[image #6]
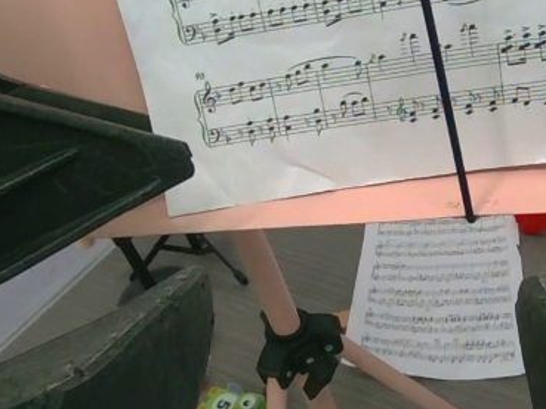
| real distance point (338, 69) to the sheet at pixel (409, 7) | 3 cm |
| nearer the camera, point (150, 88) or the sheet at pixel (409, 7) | The sheet at pixel (409, 7) |
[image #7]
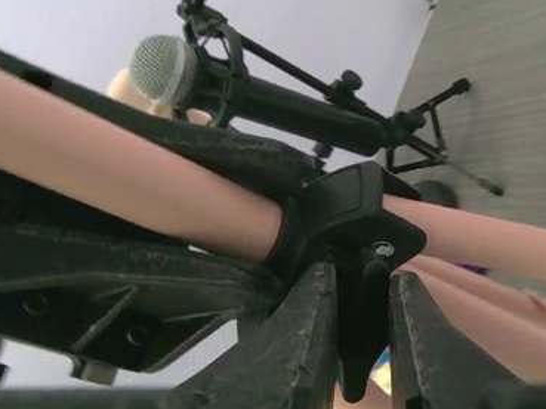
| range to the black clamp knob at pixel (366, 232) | 15 cm |
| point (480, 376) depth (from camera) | 8 cm |
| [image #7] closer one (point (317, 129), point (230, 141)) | Point (230, 141) |
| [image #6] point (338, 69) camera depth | 24 cm |
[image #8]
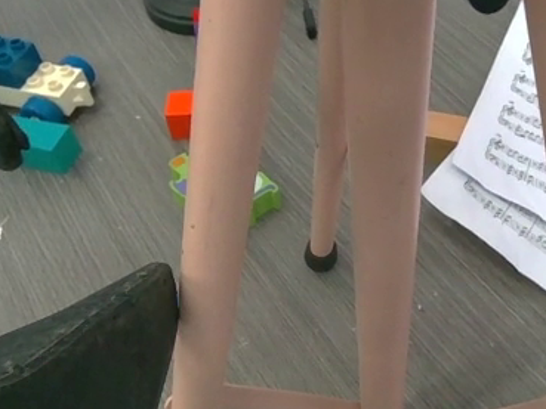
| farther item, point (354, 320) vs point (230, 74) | Point (354, 320) |
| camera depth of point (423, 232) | 40 cm |
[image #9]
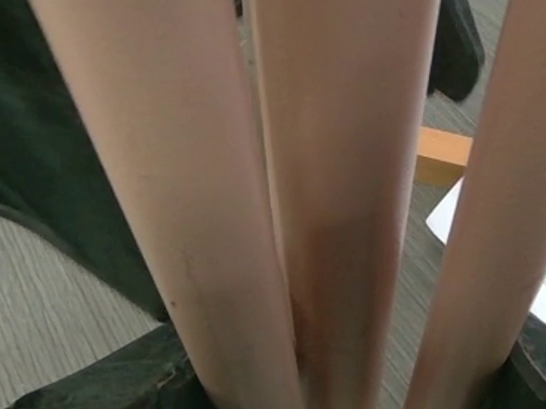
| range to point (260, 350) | 9 cm |
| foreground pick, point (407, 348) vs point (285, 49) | Point (285, 49) |
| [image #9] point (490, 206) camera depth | 7 cm |
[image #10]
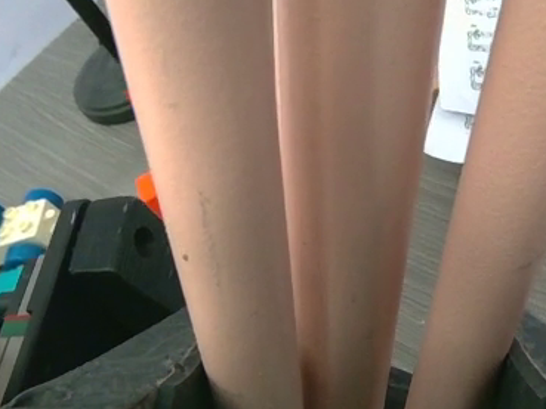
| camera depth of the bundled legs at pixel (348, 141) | 8 cm |
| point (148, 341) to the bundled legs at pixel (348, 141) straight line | 5 cm |
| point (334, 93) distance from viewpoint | 8 cm |
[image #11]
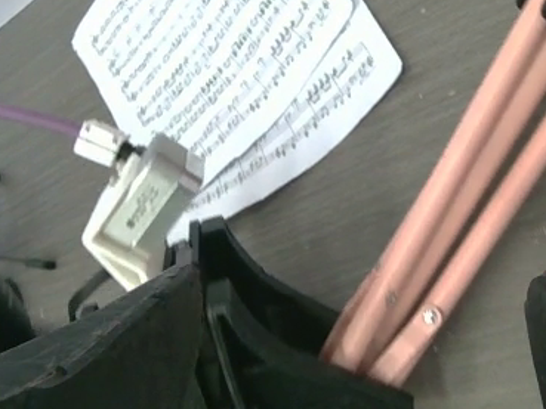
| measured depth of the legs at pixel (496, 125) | 28 cm |
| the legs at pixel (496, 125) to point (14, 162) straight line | 58 cm |
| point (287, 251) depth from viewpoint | 43 cm |
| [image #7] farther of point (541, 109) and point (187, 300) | Point (541, 109) |
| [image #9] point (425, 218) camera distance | 37 cm |
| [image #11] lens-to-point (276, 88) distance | 47 cm |
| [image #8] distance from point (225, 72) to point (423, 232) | 30 cm |
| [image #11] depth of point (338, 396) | 29 cm |
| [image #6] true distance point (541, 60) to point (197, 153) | 14 cm |
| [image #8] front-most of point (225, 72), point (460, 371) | Point (225, 72) |
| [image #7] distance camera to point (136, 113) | 17 cm |
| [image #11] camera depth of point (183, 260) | 31 cm |
